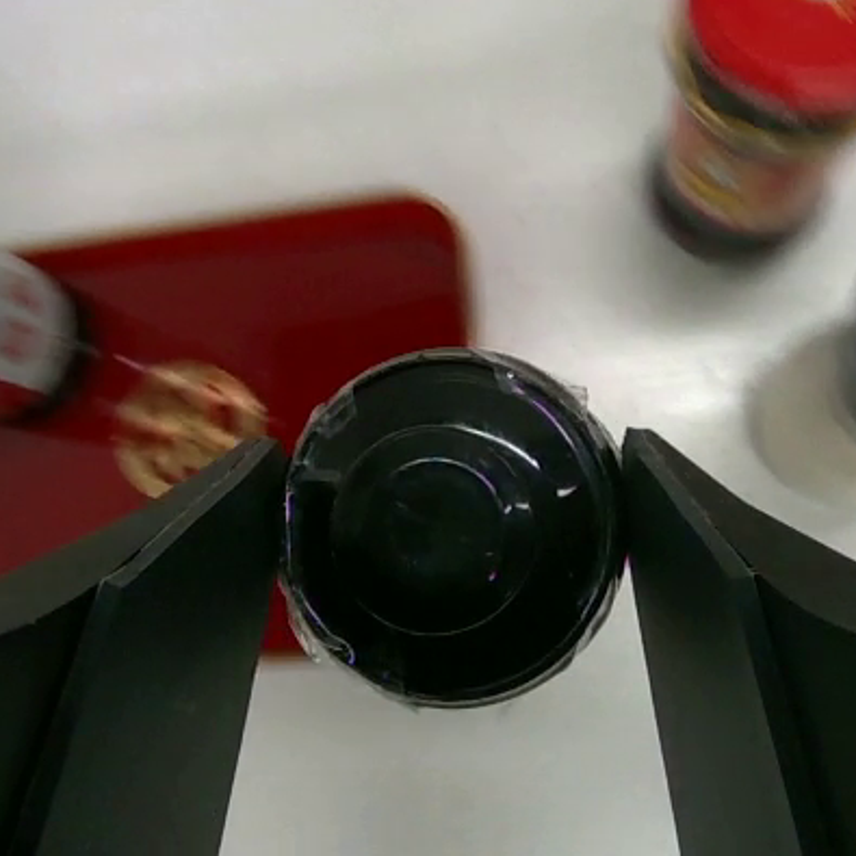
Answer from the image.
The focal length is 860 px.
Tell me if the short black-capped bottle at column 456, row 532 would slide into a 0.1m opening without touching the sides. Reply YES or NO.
YES
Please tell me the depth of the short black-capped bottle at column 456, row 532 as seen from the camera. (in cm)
Roughly 13.2cm.
